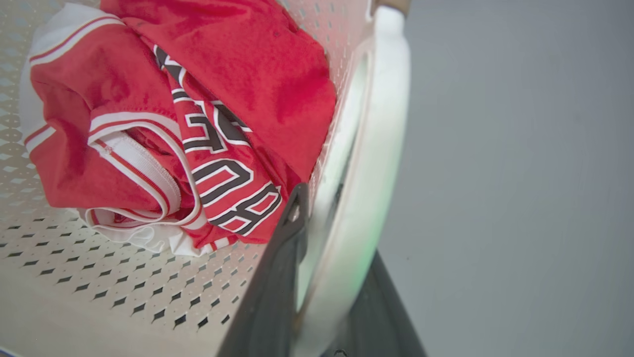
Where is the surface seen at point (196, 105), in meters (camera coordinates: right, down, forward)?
(-0.081, -0.048, 0.167)

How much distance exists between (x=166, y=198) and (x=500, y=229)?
0.36m

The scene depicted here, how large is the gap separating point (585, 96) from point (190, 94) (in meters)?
0.41

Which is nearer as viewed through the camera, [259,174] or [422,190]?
[259,174]

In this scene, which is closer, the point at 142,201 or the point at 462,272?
the point at 142,201

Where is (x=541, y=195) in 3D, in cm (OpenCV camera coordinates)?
(27.6, 2.3, 28.8)

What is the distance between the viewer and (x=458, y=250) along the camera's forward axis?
0.979 ft

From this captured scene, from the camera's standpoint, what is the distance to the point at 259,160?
17.5cm

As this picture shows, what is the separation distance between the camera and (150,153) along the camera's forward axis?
0.17 m

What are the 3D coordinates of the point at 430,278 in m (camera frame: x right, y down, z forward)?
(0.141, 0.125, 0.294)

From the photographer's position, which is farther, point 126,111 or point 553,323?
point 553,323

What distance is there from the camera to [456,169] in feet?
0.99

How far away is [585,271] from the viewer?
0.27 meters

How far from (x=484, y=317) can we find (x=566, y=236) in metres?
0.14

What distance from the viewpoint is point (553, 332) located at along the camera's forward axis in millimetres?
279

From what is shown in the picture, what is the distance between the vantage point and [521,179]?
0.969 feet

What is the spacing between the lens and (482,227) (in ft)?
0.98

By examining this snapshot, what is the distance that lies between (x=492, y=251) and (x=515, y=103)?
0.608ft

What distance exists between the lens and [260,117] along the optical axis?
0.537 ft

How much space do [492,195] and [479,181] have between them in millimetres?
24

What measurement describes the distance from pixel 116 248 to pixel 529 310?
448mm
